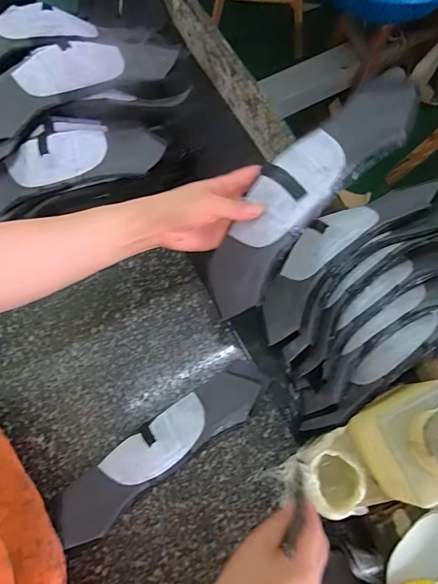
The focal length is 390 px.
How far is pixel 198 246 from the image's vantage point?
0.428 metres

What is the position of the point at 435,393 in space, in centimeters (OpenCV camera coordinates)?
(24.4, 11.4, 44.1)

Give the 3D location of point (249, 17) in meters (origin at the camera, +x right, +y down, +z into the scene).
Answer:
(0.112, -1.001, 1.434)

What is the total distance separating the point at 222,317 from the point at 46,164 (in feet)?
1.035

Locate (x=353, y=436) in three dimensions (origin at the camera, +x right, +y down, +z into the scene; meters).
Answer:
(0.164, 0.176, 0.478)

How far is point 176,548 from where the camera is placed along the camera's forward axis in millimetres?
491

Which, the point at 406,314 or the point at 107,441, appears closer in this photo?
the point at 406,314

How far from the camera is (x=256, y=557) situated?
0.345 m

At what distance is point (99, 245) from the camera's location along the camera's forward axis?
373 mm

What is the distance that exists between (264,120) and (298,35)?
43.62 inches

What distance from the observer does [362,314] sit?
478 millimetres

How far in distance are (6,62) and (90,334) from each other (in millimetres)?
379

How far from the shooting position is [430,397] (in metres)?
0.438

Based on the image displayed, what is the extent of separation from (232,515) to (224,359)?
19.9cm

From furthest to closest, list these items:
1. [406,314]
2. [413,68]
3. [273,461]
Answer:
1. [413,68]
2. [273,461]
3. [406,314]

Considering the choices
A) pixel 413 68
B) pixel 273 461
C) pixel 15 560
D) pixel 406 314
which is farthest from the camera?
pixel 413 68

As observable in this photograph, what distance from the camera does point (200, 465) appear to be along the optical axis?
1.705ft

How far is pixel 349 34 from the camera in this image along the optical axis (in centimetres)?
123.2

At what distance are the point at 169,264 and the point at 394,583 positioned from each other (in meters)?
0.484

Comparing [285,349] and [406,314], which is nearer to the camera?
[406,314]

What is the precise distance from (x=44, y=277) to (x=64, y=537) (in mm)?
338

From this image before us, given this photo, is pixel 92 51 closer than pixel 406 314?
No

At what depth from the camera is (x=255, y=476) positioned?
0.514 m
